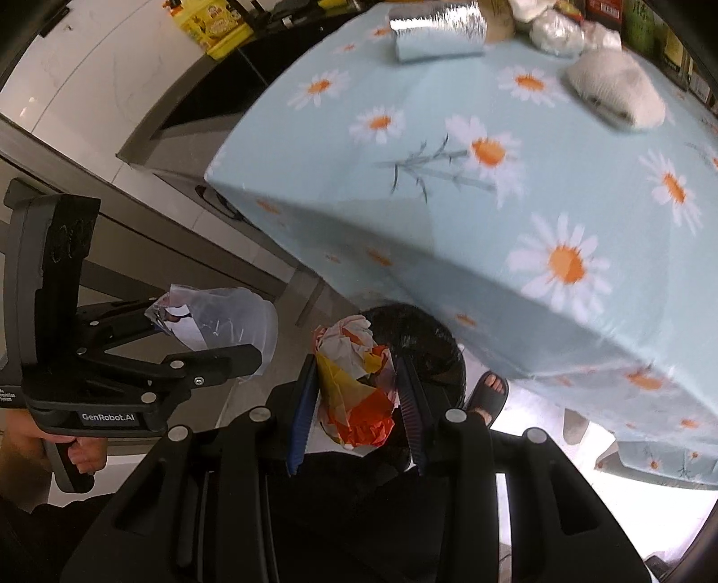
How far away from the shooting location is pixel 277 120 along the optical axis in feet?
0.67

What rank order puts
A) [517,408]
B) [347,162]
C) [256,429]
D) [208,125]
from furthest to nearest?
[517,408]
[208,125]
[347,162]
[256,429]

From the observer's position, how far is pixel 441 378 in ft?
1.64

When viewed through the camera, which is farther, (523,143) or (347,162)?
(347,162)

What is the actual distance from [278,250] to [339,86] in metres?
0.89

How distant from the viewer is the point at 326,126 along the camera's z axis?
17.8cm

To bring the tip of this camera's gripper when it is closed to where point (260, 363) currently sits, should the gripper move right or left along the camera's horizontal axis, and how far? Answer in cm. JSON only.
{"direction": "left", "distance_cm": 5.5}

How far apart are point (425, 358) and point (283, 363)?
2.460 ft

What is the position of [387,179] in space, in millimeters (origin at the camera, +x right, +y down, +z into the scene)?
(18, -67, 146)

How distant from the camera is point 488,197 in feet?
0.40

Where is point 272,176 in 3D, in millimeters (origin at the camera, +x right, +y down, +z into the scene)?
(-61, -89, 182)

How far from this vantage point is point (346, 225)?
15.8 centimetres

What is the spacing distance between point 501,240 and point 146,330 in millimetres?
222

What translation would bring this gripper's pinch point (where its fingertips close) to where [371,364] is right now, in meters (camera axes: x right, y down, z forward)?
(0.005, -0.009, -0.019)

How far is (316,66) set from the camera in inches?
8.65

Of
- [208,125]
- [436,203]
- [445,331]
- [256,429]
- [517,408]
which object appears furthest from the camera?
[517,408]

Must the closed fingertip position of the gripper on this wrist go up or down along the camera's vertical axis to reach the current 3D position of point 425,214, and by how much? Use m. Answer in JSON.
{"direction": "up", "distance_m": 0.079}

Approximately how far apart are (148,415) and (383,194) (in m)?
0.16

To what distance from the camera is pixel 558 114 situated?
0.379ft

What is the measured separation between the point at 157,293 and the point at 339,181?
806 millimetres

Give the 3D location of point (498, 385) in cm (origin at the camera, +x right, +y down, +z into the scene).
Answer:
(48.5, 29.8, 81.0)

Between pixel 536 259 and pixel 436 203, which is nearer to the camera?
pixel 536 259

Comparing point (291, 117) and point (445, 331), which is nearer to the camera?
point (291, 117)

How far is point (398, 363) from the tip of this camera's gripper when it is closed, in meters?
0.03

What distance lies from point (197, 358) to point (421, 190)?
0.14m

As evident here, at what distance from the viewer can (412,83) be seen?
16.3 cm

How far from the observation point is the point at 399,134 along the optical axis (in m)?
0.15
